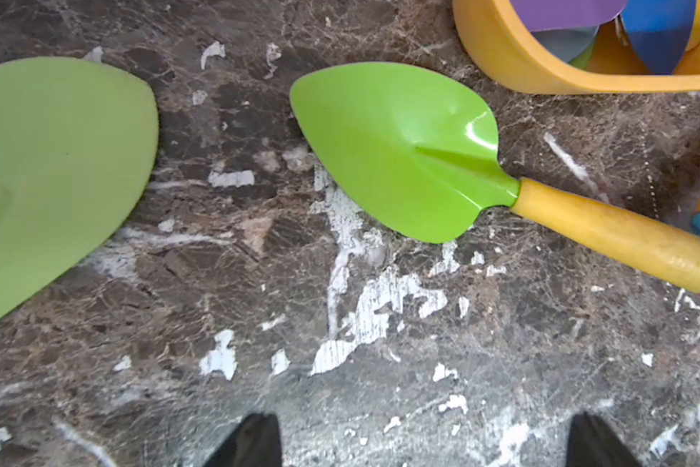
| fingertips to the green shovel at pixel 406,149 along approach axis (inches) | 5 |
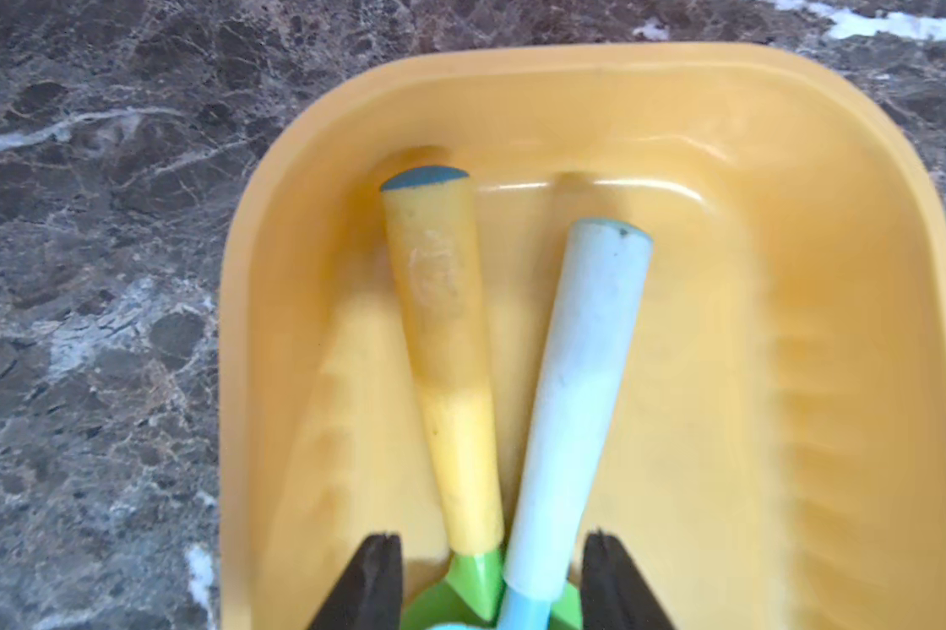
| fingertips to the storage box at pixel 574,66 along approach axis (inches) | 3 |
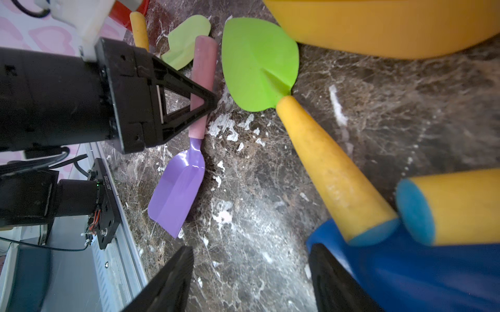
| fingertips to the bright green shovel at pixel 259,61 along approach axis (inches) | 4 |
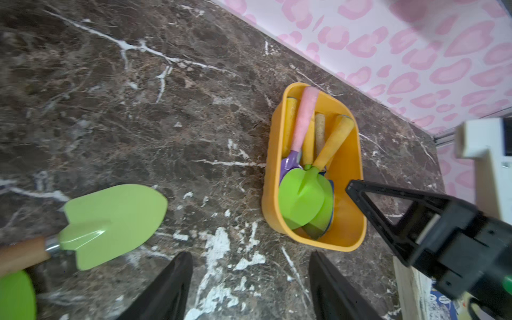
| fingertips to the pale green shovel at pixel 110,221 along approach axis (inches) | 4 |
